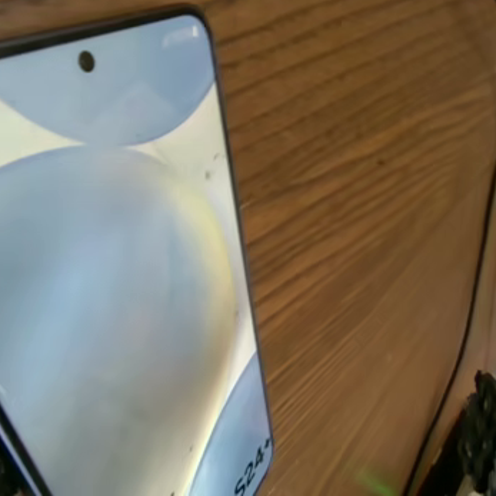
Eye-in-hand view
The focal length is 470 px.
For the fingers to point straight at the phone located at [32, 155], how much horizontal and vertical travel is needed in metres? A rough figure will do.

0.04 metres left, then 0.05 metres up

How far must the end effector move forward until its tips are level with the phone in metres? A rough figure will do.

0.01 metres

